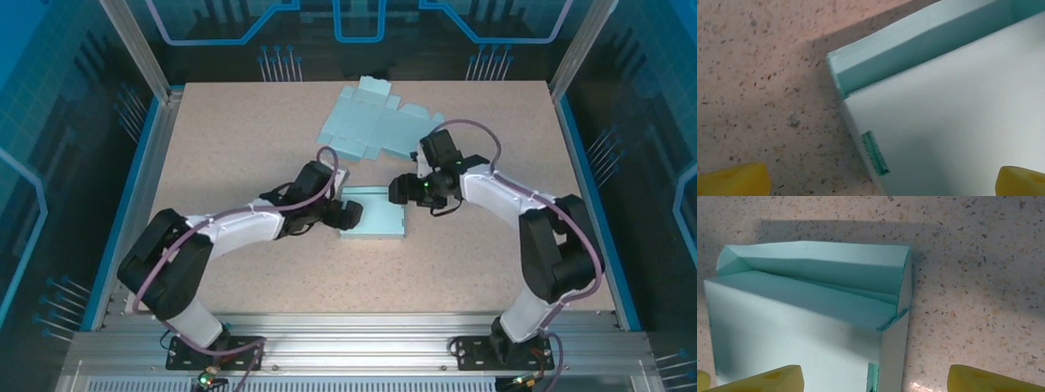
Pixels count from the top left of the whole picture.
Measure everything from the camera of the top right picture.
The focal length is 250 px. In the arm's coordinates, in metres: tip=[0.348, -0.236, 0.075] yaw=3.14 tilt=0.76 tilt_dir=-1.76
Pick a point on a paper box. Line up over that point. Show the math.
Paper box: at (973, 145)
Where the gripper would land: (876, 174)
Offset right in the picture ≈ 0.047 m
Offset up in the picture ≈ 0.013 m
Picture right, in the arm's axes = (cos(yaw), sin(yaw)) = (cos(3.14), sin(3.14)) = (-1.000, 0.002)
Picture up, in the arm's axes = (-sin(yaw), cos(yaw)) = (-0.002, -1.000)
Move = offset right × picture right + offset up × picture up = 0.047 × (-1.000, 0.002) + 0.013 × (-0.002, -1.000) = (-0.047, -0.013) m
Target = tip + move = (0.348, -0.236) + (-0.047, -0.013) = (0.301, -0.249) m
Distance to move = √((-0.047)² + (-0.013)²) = 0.049 m
Already lined up (within 0.02 m)? 0.049 ≥ 0.02, so no
